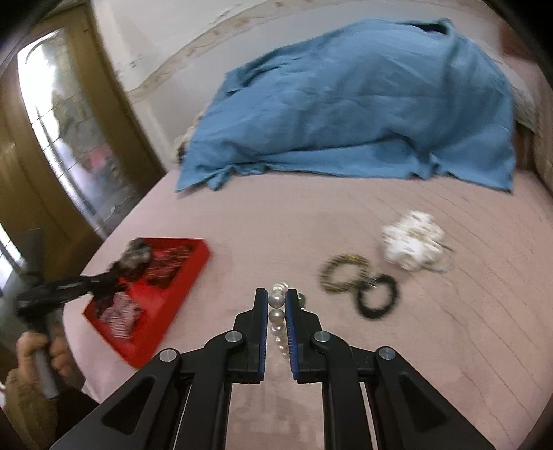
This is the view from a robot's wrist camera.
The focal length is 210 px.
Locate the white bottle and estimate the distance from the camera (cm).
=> This image doesn't seem to have a white bottle in it.
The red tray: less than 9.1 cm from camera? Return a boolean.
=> false
